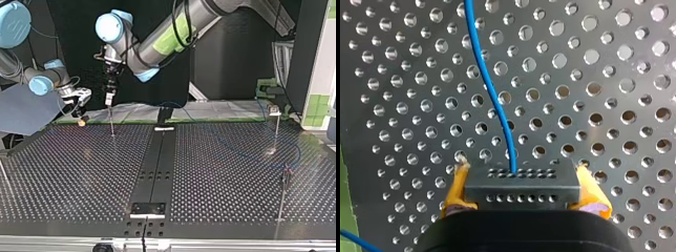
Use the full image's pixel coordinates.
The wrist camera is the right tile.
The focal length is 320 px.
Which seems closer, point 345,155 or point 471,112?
point 471,112

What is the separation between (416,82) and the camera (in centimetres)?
23.4

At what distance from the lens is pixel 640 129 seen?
20.2 cm

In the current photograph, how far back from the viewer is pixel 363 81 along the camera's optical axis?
24.5 cm

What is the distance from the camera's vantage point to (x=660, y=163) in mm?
203

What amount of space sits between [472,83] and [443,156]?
61 millimetres

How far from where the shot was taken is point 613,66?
198mm

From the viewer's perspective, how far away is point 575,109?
21.0 cm

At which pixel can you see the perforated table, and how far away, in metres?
(634, 105), 0.200 metres

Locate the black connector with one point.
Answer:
[522, 194]

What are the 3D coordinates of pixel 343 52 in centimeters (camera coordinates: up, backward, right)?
(5.6, -24.4, -12.3)

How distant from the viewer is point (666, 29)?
18.7cm

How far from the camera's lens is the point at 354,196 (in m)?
0.270

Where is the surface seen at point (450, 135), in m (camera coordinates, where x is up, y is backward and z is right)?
(-0.007, -0.236, -0.042)

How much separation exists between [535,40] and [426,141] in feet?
0.362

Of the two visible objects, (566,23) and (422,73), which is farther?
(422,73)

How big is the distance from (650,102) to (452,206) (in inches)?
5.72

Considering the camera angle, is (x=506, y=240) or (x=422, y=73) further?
(x=422, y=73)

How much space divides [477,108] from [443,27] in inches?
2.35
